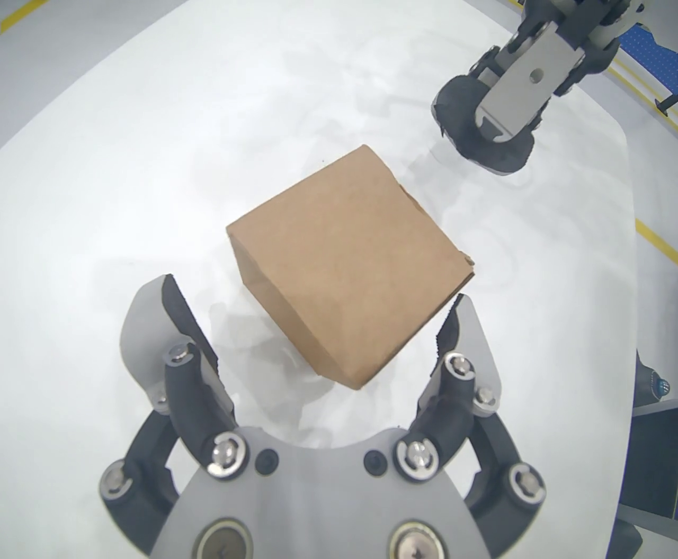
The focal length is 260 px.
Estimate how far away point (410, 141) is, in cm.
24.0
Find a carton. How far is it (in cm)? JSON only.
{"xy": [349, 270], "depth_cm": 10.2}
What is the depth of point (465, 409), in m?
0.069
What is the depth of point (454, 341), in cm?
9.5
